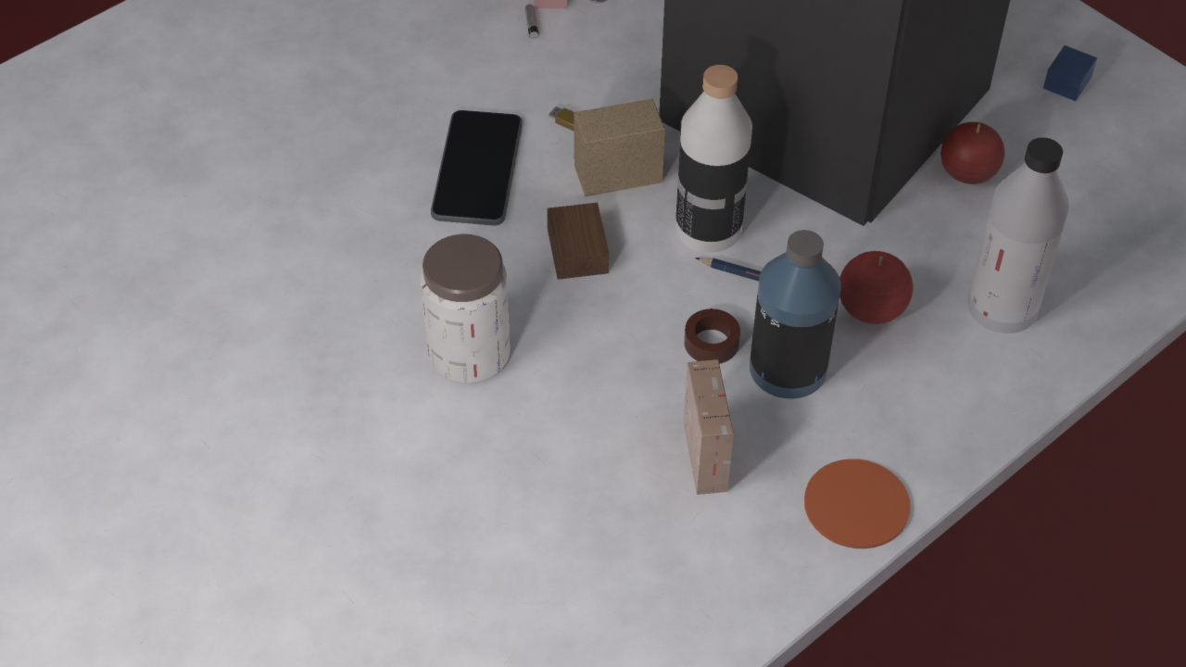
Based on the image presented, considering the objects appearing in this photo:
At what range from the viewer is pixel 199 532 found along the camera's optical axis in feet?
5.134

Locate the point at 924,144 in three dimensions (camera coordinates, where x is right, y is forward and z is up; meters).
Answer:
(0.323, 1.816, 0.184)

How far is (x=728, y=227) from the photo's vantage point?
1748mm

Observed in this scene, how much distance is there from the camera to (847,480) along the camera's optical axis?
159.7 cm

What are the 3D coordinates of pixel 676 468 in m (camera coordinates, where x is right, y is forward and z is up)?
(0.072, 1.609, -0.116)

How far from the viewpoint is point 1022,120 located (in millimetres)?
1885

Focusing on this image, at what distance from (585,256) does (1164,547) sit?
1212 millimetres

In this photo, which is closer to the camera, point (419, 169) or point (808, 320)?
point (808, 320)

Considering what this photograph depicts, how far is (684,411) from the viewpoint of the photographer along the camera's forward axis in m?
1.626

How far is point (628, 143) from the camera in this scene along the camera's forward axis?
1771mm

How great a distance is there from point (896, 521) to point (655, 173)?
0.441 m

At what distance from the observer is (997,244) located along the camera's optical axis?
5.357 ft

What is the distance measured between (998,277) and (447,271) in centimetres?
48.9

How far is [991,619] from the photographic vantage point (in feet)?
8.175

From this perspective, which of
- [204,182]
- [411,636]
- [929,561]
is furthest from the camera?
[929,561]

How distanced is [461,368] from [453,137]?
0.308 m

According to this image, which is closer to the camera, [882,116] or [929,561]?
[882,116]
